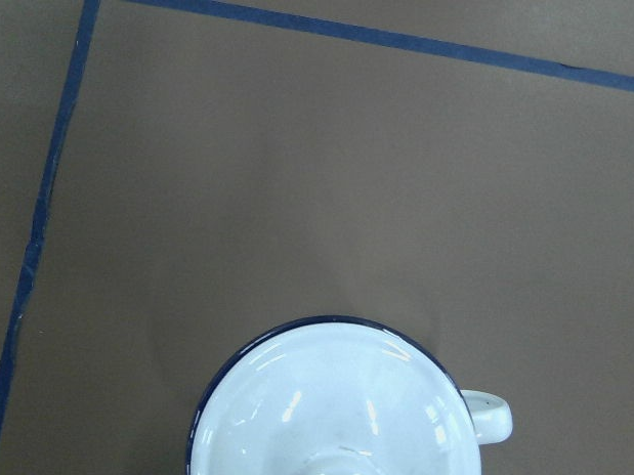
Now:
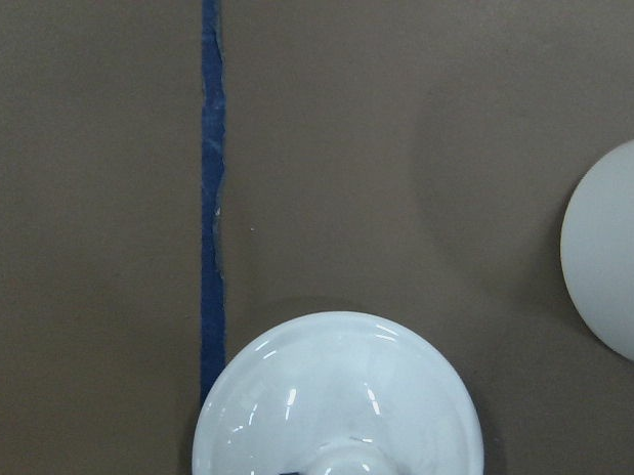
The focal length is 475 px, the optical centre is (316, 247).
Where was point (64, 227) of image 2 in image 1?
out of view
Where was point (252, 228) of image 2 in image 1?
[41, 331]
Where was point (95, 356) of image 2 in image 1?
out of view
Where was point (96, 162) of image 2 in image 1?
out of view
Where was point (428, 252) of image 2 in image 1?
[159, 371]
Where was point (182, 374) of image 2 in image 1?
out of view
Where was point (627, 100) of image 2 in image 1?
[329, 287]
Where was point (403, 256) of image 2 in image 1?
[140, 370]
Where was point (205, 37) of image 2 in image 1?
[39, 196]
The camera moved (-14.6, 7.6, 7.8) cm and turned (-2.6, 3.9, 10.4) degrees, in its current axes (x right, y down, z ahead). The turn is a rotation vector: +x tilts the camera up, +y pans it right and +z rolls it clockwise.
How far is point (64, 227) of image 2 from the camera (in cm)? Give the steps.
Match in image 1: out of view, so can't triangulate
Depth by eye ≈ 19.0 cm
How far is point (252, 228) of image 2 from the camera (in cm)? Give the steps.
Match in image 1: (41, 331)
Lens distortion: small
With the camera's turn undone = (41, 331) rotated by (2.6, -3.9, -10.4) degrees = (18, 365)
Disparity in x = 18 - 252 = -234 px
Pixels from centre = 18 - 316 = -298 px
Depth = (focal length · move right - pixels from centre · move ahead) / disparity = (475 · (-14.6) - (-298) · 7.8) / (-234) = (-6935 - (-2324.4)) / (-234) = -4610.6 / (-234) = 19.7 cm
